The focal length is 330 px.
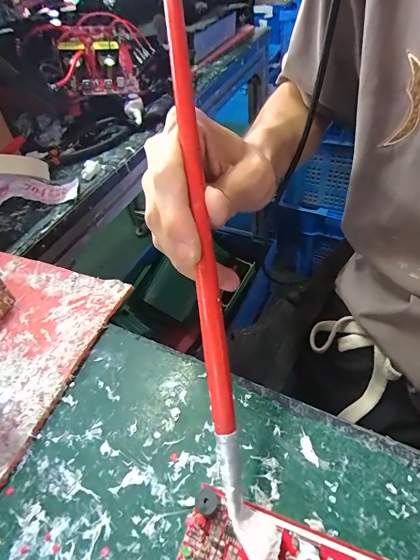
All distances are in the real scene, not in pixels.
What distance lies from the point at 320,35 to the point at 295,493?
0.34 meters

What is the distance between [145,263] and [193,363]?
81.5 centimetres

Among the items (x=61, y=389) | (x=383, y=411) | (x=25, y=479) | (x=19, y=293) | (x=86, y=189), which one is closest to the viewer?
(x=25, y=479)

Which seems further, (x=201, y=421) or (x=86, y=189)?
(x=86, y=189)

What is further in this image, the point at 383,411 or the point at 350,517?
the point at 383,411

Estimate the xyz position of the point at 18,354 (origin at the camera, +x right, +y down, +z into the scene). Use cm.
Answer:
(-13.8, 5.4, 23.9)

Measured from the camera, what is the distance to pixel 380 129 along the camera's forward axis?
10.47 inches

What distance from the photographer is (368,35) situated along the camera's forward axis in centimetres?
24.0

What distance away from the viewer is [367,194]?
0.30m

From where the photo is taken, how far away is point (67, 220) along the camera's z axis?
364 millimetres

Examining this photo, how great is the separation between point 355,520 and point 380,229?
0.24 metres

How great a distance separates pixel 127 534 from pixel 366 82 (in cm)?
33.3

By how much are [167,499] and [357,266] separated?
0.32 m

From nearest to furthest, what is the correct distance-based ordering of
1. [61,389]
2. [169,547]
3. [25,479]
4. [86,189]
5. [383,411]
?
[169,547]
[25,479]
[61,389]
[383,411]
[86,189]

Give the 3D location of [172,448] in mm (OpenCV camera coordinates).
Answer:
(-22, 97, 191)

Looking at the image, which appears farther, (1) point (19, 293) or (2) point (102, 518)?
(1) point (19, 293)

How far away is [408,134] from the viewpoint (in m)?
0.26

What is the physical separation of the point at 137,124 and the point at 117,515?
442 millimetres

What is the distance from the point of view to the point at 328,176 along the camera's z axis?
39.4 cm

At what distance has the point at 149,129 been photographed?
0.46m

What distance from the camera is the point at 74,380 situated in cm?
22.6

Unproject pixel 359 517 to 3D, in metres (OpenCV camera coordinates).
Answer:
(0.073, 0.116, 0.161)

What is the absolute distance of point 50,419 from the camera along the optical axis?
210 millimetres
